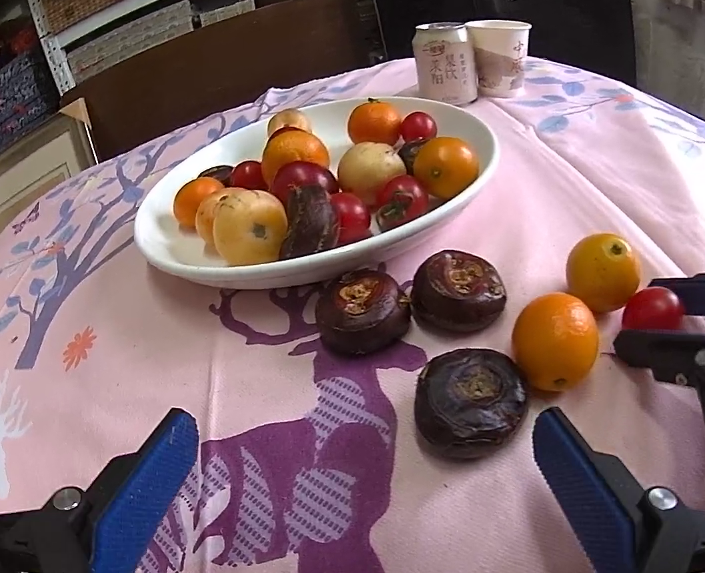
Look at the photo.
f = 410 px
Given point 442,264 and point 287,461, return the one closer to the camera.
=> Point 287,461.
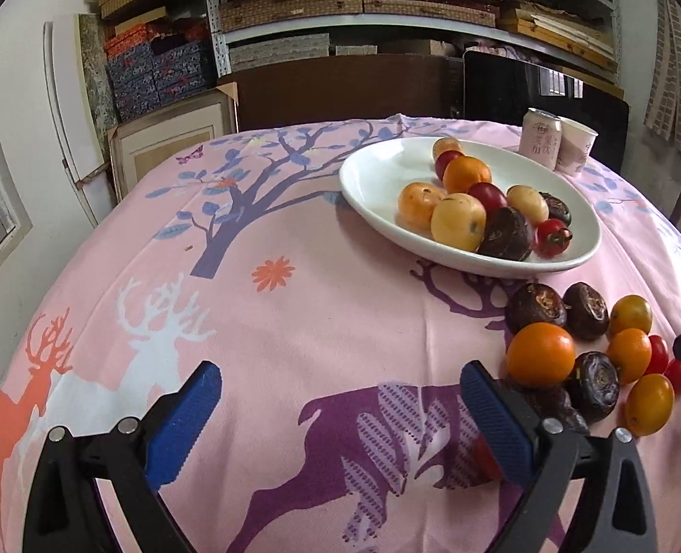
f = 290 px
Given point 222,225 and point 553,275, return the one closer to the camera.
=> Point 553,275.
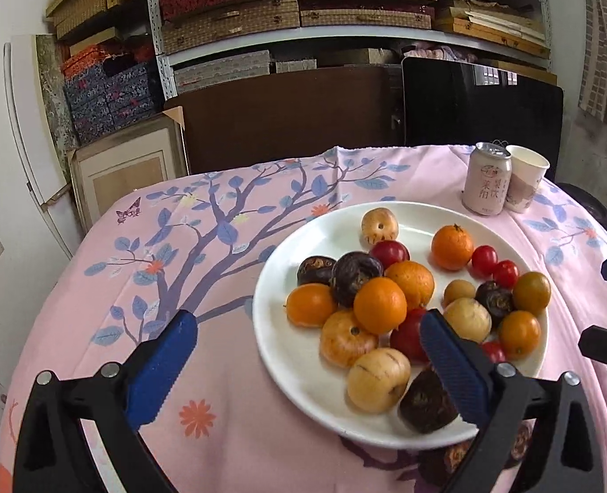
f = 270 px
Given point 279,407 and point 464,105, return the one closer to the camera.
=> Point 279,407.
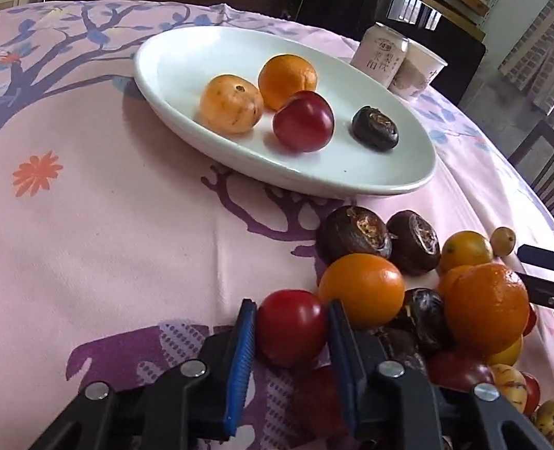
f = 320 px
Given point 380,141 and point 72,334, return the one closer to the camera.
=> Point 72,334.
